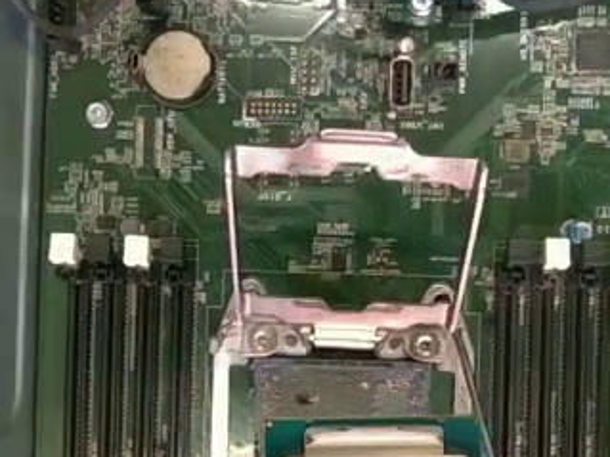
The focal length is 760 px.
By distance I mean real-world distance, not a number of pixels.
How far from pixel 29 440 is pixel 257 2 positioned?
0.145 meters

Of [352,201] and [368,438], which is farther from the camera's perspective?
[352,201]

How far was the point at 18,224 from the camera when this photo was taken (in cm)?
21.8

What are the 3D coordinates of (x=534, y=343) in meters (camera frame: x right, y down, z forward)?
(0.066, 0.033, 0.216)

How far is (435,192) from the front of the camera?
0.221 meters

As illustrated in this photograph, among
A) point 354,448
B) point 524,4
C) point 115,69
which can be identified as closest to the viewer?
point 354,448

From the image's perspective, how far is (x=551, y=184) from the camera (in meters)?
0.220

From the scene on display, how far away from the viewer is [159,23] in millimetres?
227

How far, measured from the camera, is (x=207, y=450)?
0.726 ft

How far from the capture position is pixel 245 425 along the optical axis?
8.67 inches

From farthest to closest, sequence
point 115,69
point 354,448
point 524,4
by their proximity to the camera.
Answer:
point 115,69 > point 524,4 > point 354,448

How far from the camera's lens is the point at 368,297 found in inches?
8.72

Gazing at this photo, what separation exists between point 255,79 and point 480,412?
0.383 ft

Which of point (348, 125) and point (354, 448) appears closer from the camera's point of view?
point (354, 448)

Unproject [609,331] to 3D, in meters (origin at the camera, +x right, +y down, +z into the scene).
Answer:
(0.087, 0.029, 0.213)

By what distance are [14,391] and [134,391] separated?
0.033 m

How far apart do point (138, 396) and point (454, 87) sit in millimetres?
129

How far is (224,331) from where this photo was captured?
0.221 m

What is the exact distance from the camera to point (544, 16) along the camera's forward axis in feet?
0.724

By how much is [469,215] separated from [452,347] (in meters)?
0.038

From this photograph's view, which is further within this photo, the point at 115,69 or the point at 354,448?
the point at 115,69

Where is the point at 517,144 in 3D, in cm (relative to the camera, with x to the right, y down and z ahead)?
(6.2, -2.4, 21.8)

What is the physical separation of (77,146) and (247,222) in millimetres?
56
